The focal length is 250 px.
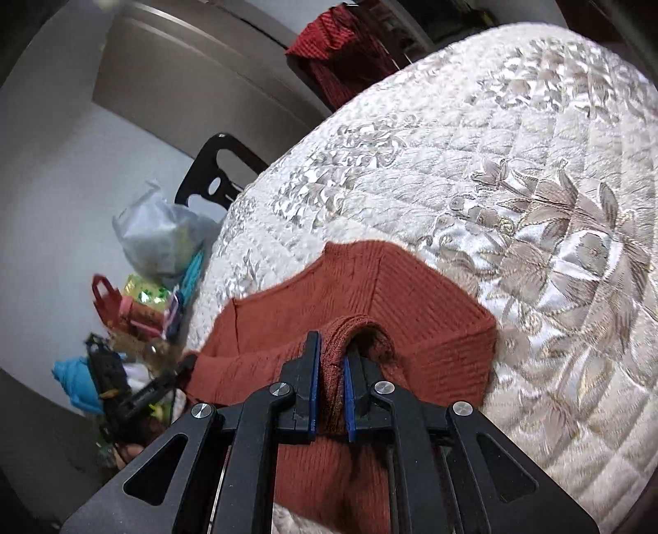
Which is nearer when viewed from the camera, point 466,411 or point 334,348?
point 466,411

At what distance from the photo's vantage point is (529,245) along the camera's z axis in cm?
10.2

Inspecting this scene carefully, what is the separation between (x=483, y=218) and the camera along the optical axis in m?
0.13

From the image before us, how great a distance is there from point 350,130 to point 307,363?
331mm

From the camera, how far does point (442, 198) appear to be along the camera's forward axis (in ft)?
0.52

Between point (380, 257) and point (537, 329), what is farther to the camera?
point (380, 257)

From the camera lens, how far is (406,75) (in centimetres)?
27.9

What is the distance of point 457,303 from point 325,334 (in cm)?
6.8

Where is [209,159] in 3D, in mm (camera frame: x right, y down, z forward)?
(-378, -377, 693)

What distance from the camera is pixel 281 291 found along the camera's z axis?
252 millimetres

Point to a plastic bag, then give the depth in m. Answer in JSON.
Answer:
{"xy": [161, 238], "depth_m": 0.711}

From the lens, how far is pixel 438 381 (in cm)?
10.4

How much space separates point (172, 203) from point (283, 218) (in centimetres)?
66.8

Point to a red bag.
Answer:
(107, 304)

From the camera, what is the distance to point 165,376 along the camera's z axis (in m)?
0.24

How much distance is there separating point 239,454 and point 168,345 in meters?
0.68

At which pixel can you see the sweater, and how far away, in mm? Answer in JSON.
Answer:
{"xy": [370, 296], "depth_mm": 158}

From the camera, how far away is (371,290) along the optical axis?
160mm

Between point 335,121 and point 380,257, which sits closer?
point 380,257

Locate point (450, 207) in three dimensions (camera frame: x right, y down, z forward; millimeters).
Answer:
(83, -46, 151)
